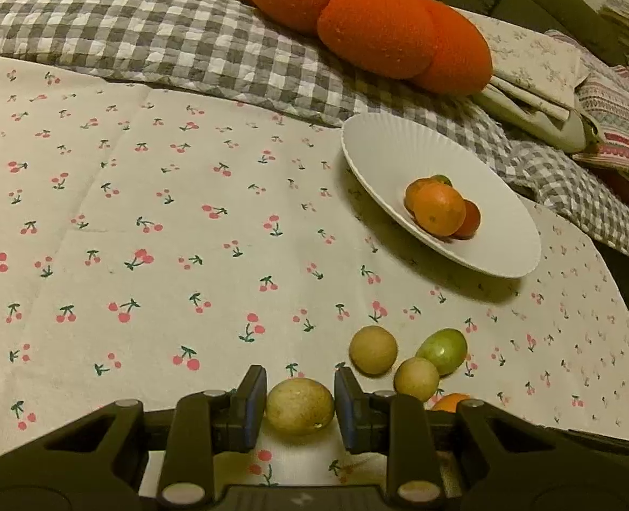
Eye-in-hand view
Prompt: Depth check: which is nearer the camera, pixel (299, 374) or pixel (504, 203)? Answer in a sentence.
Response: From the camera's viewpoint, the closer of pixel (299, 374) and pixel (504, 203) is pixel (299, 374).

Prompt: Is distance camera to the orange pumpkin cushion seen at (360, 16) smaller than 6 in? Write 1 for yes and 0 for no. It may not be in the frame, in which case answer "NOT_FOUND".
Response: 0.

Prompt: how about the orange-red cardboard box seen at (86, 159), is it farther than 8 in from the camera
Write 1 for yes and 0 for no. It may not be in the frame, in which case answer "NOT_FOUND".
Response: NOT_FOUND

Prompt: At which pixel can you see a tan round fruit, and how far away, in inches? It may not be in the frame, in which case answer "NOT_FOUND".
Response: (298, 405), 6 in

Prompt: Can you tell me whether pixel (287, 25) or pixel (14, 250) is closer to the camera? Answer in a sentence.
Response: Pixel (287, 25) and pixel (14, 250) differ in depth, and the closer of them is pixel (14, 250).

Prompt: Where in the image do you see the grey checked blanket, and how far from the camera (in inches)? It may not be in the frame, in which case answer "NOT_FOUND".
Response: (144, 28), 13 in

